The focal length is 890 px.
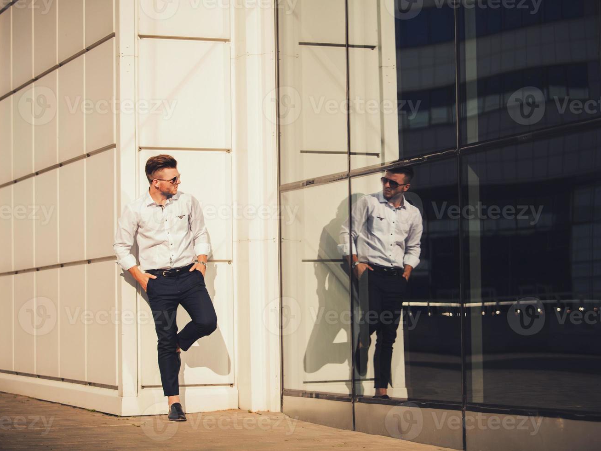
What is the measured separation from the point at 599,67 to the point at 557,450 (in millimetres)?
2465

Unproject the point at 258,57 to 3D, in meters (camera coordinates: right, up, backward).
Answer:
(-0.43, 1.71, -9.05)

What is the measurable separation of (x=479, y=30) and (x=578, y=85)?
1.10 metres

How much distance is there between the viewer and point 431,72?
6958 mm

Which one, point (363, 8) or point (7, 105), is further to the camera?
point (7, 105)

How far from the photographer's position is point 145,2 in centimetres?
893

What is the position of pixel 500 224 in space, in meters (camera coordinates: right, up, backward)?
(1.42, 0.01, -6.28)

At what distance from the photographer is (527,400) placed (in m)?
6.00

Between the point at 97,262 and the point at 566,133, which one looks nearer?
the point at 566,133

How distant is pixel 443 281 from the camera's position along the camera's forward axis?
22.3ft

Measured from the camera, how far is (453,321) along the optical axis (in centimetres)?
666

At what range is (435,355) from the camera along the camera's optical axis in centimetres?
682

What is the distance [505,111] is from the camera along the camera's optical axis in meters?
6.29

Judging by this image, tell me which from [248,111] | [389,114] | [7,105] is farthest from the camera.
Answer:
[7,105]

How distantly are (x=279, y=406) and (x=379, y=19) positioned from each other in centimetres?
388

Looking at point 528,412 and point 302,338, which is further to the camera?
point 302,338

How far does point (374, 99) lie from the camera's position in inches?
303

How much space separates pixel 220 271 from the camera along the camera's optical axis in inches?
355

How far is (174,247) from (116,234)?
57 cm

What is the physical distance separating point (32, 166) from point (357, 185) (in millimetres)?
5008

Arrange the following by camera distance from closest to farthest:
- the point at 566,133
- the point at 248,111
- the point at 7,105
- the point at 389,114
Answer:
the point at 566,133 → the point at 389,114 → the point at 248,111 → the point at 7,105

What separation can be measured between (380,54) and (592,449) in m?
3.76

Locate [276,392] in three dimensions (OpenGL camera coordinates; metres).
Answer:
(-0.24, -1.66, -8.86)
